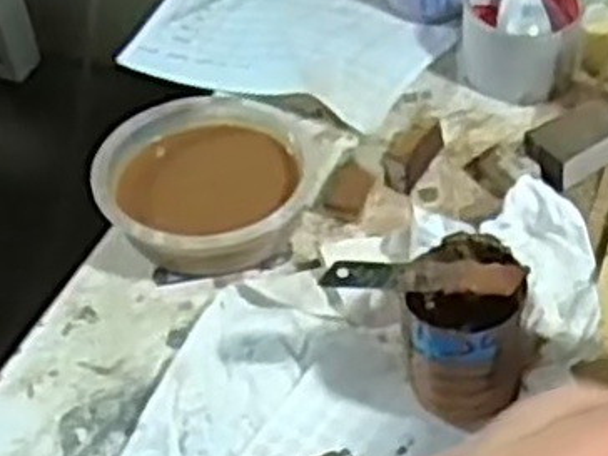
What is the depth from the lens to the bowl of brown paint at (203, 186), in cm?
69.3
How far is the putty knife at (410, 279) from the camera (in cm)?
57.1
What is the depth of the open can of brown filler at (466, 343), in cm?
59.4
